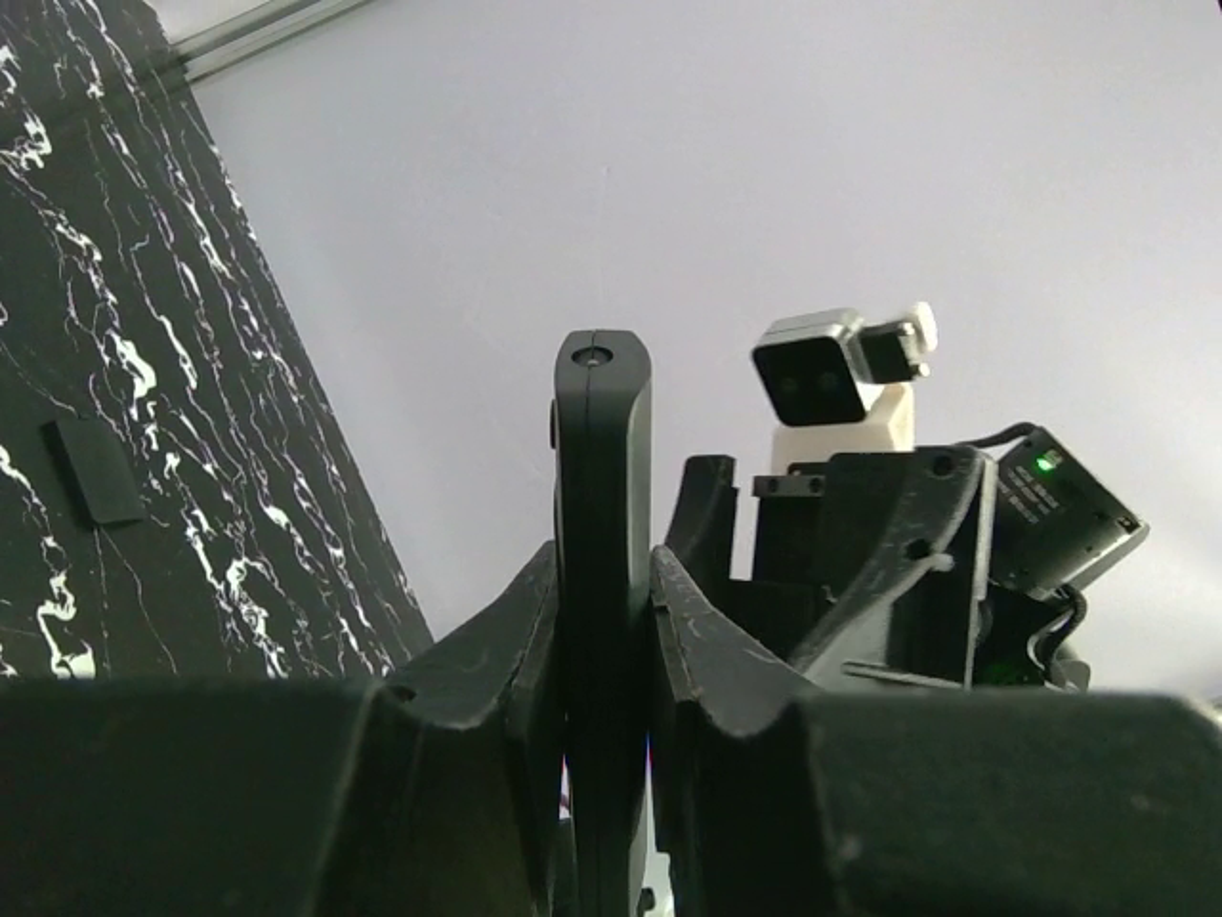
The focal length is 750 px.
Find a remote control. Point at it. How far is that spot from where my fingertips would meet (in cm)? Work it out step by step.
Where the fingertips would meet: at (604, 562), depth ≈ 14.9 cm
Remote control: at (606, 537), depth ≈ 9.5 cm
Ahead = object depth − fingertip depth = 9.5 − 14.9 = -5.4 cm
Right of the fingertips ≈ 0.1 cm
Down from the fingertips ≈ -1.0 cm
Total distance = √(ahead² + right² + down²) = √((-5.4)² + 0.1² + (-1.0)²) = 5.5 cm
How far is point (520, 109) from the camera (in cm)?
74.2
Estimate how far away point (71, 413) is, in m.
0.381
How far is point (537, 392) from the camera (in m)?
0.776
